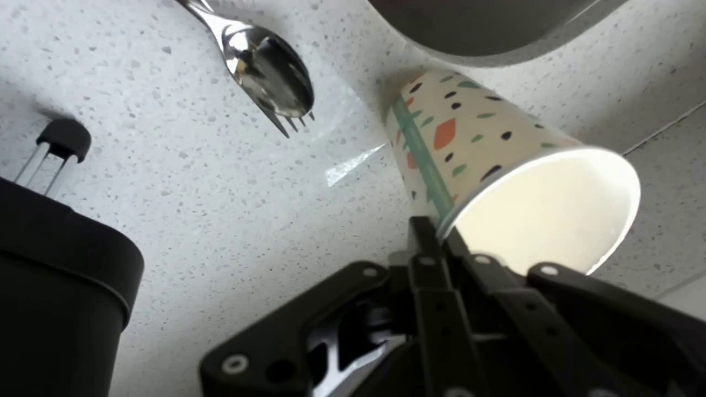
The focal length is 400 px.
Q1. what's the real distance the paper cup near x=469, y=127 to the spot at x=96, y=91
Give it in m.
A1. 0.176

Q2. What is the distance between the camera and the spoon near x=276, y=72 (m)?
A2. 0.186

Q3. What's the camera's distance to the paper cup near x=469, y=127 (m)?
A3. 0.164

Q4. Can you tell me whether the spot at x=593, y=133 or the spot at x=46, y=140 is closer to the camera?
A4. spot at x=46, y=140

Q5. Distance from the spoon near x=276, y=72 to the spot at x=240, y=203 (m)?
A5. 0.105

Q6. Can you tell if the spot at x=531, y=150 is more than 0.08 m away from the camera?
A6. Yes

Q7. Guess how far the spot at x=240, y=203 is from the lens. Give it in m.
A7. 0.262

